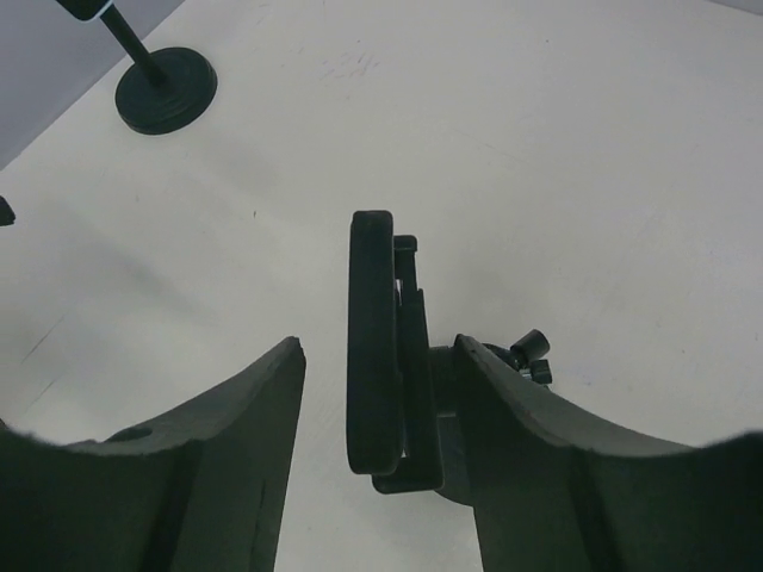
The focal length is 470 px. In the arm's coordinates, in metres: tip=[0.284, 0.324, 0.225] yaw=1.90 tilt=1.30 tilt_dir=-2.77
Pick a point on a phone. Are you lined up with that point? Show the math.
Phone: at (372, 346)
Where the gripper would land, going straight down: (378, 347)
Error right in the image ~ 0.003 m
Error up in the image ~ -0.009 m
Image right, in the arm's axes = (cos(yaw), sin(yaw)) = (cos(1.90), sin(1.90)) = (-0.323, 0.946)
Image up, in the arm's axes = (-sin(yaw), cos(yaw)) = (-0.946, -0.323)
Move = error right * image right + error up * image up = 0.003 * (-0.323, 0.946) + (-0.009) * (-0.946, -0.323) = (0.008, 0.006) m
New position = tip + move = (0.284, 0.324) + (0.008, 0.006) = (0.292, 0.330) m
Length of the move = sqrt(0.008**2 + 0.006**2) = 0.010 m
Lined up (within 0.02 m)? 0.010 < 0.02, so yes
